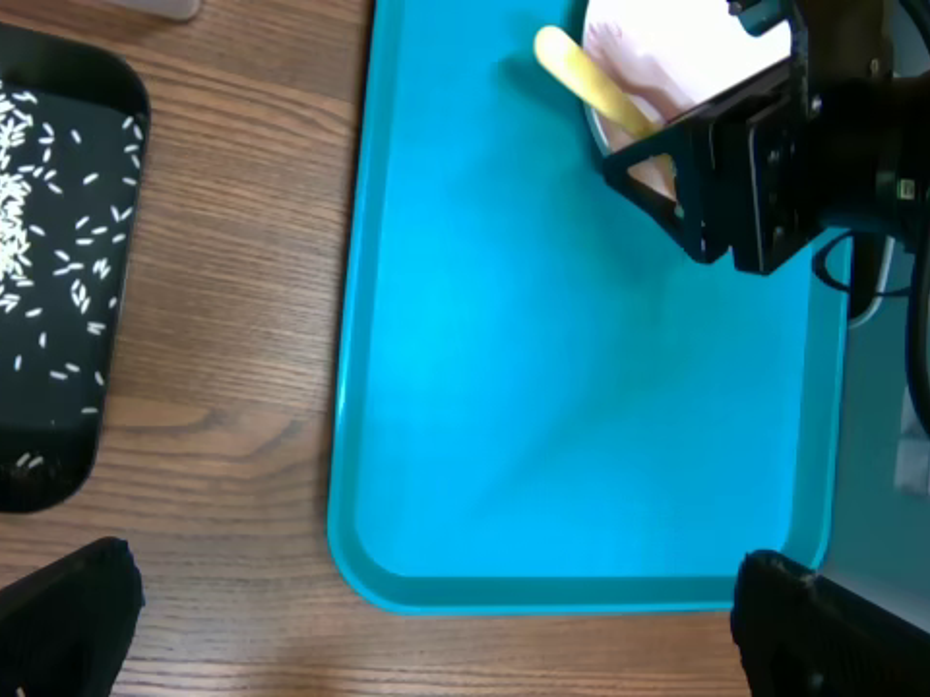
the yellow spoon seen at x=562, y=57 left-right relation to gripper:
Right
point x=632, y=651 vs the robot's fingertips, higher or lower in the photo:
Lower
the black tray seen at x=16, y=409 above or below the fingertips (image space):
Above
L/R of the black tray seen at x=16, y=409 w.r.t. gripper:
Left
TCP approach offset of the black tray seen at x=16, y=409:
6.4 inches
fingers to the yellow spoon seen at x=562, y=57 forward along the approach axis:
11.1 inches
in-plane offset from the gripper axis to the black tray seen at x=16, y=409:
Left by 7.2 inches and down by 2.8 inches
